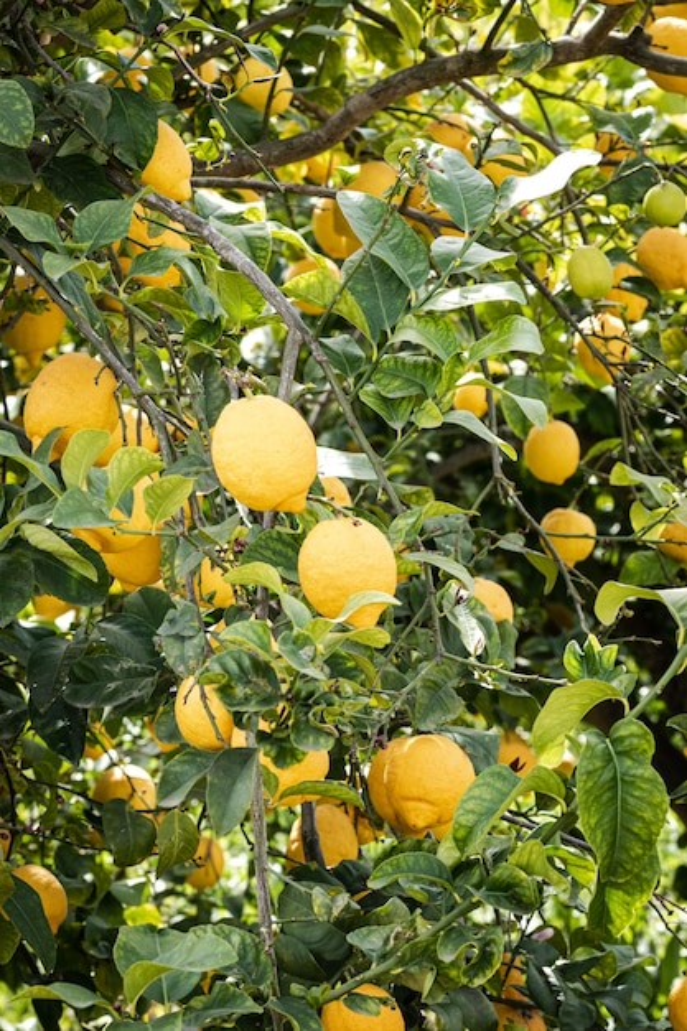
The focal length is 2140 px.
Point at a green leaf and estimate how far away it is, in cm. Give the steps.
Pixel: (621, 799)
Endpoints: (618, 720), (626, 888)
Apparent size = √((626 - 618)² + (888 - 720)²) = 168 px
Real size ≈ 10.5 cm
Distance = focal length × real size / apparent size = 2140 × 10.5 / 168 = 133.8 cm
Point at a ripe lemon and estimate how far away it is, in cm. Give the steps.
Pixel: (264, 453)
Endpoints: (239, 401), (292, 511)
Apparent size = √((292 - 239)² + (511 - 401)²) = 122 px
Real size ≈ 8.2 cm
Distance = focal length × real size / apparent size = 2140 × 8.2 / 122 = 143.8 cm
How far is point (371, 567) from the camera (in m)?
1.437
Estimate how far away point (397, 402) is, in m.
1.645
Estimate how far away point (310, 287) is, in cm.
165.1
